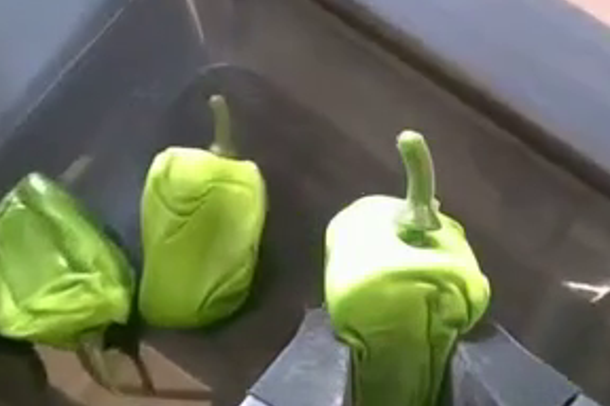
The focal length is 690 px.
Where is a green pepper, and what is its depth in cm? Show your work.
Location: (407, 286)
Edges: (330, 309), (485, 278)
Size in the image = sqrt((485 - 330)^2 + (309 - 278)^2) = 158 px
Real size: about 2.3 cm
Distance from the camera = focal length * real size / size in the image = 690 * 2.3 / 158 = 10.0 cm
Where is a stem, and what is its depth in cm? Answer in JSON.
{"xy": [418, 220], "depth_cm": 10.6}
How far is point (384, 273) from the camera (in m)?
0.10
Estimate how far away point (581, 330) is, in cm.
16.6
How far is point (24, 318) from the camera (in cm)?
13.6
